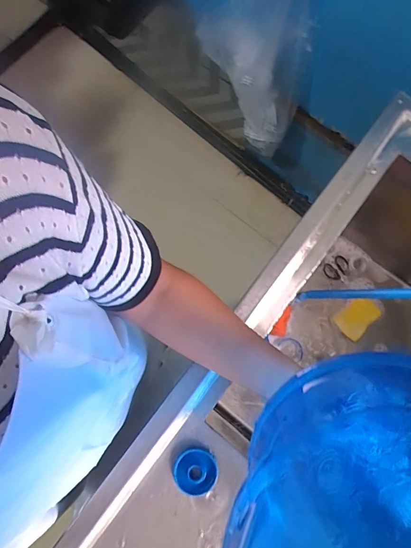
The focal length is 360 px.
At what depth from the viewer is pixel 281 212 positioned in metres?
1.511

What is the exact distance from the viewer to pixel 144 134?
1694 millimetres

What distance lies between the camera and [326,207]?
56.9 cm

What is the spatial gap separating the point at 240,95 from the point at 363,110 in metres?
0.349

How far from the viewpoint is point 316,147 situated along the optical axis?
3.985 ft

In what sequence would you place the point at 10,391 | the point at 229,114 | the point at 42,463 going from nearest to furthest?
the point at 10,391 → the point at 42,463 → the point at 229,114

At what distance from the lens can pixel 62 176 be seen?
0.235 metres

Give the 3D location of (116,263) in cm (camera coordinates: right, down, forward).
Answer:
(-7.5, -0.9, 30.5)

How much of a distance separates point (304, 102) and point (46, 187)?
105.0cm

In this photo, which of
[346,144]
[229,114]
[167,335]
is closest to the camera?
[167,335]

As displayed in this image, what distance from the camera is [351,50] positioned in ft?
2.978

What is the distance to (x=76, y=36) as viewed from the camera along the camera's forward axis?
5.919 ft

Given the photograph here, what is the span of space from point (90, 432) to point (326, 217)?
441mm

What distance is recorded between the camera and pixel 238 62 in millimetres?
922

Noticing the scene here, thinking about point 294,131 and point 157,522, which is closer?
point 157,522

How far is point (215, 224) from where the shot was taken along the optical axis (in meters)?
1.572

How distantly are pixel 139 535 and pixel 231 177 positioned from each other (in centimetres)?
134.3

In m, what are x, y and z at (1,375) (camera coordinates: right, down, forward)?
(-0.123, 0.061, 0.217)

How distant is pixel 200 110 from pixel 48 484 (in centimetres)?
177.4

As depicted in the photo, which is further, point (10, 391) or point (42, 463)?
point (42, 463)

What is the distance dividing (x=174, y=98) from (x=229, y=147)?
46.9 centimetres

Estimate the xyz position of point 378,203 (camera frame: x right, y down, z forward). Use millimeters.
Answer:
(409, -166, 855)

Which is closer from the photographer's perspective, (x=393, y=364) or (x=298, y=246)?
(x=393, y=364)
